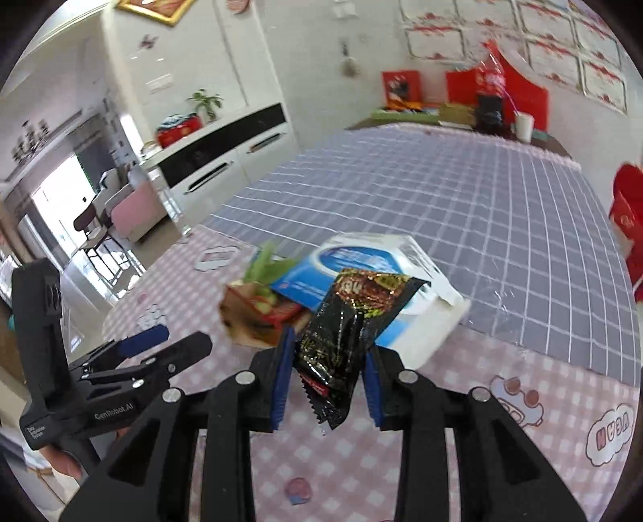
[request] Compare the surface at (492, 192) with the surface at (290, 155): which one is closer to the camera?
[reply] surface at (492, 192)
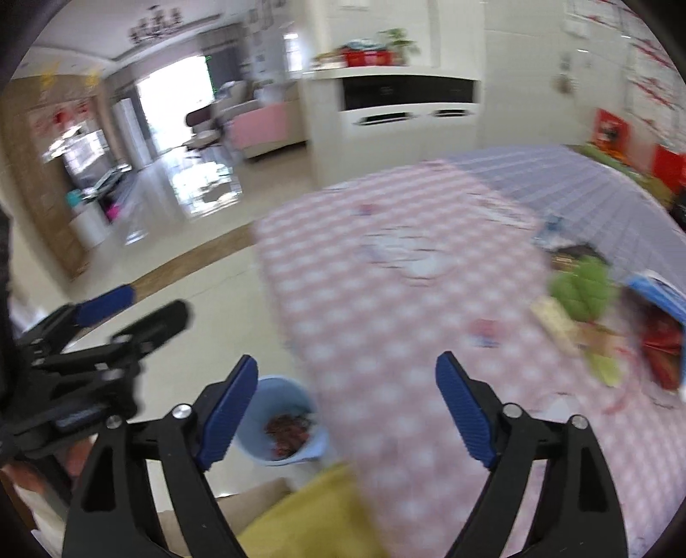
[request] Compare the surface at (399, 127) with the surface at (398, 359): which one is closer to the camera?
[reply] surface at (398, 359)
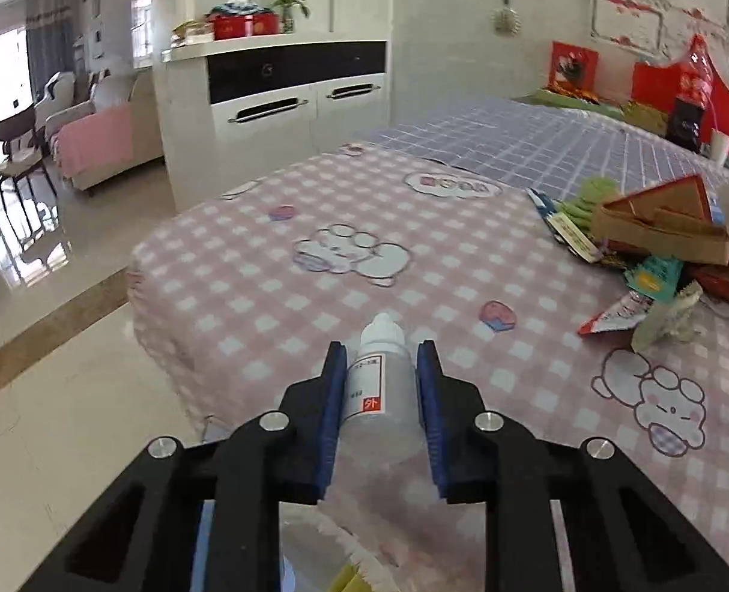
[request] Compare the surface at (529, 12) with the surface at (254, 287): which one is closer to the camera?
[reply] surface at (254, 287)
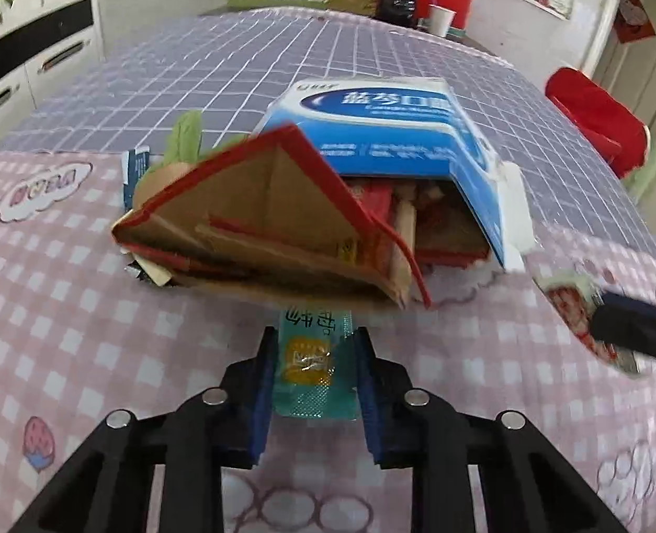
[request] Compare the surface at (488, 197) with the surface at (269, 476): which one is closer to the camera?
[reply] surface at (269, 476)
